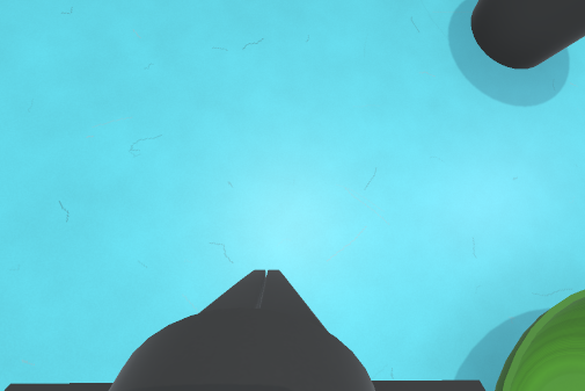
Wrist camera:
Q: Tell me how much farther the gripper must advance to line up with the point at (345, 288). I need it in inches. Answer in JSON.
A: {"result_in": 1.9}
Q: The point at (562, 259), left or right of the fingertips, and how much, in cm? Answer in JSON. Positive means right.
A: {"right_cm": 16.1}
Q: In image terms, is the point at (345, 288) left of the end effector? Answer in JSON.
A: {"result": false}
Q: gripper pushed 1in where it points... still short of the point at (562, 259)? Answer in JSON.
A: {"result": true}
